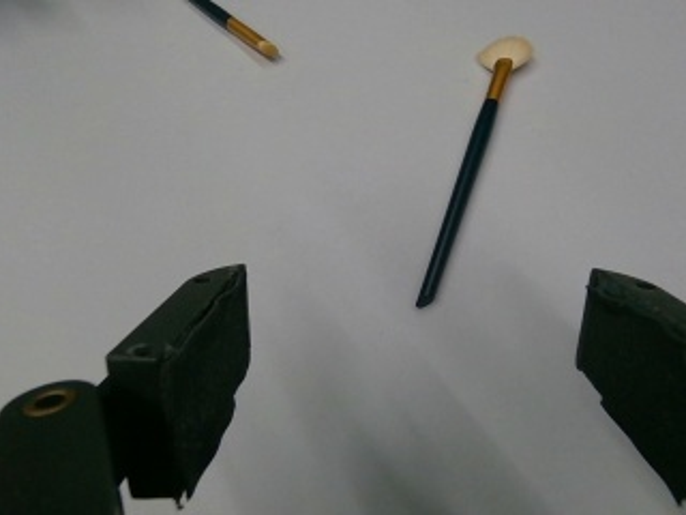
What depth would a depth sensor at the camera report for the point at (290, 438)? A rough figure will do. Answer: 131 millimeters
How much greater is the camera distance to the point at (106, 211) than to the point at (337, 314)? A rough figure will do. Answer: 39 millimeters
Which sits further from the lens, the point at (131, 284) or the point at (88, 26)? Answer: The point at (88, 26)
how much deeper in the frame is the point at (438, 157) than the point at (519, 269)
A rough figure will do. Answer: 36 millimeters
Length of the straight line joining the point at (290, 438) and the point at (88, 26)? A rough figure will do. Answer: 283 millimeters
